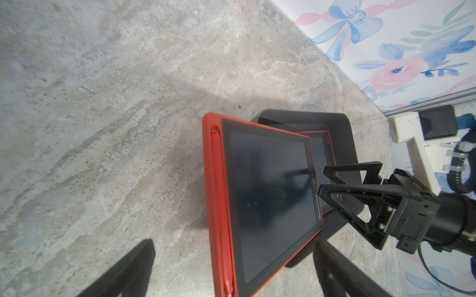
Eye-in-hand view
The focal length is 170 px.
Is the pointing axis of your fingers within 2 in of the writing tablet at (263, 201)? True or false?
True
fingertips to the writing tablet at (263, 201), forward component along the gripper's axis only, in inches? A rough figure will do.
2
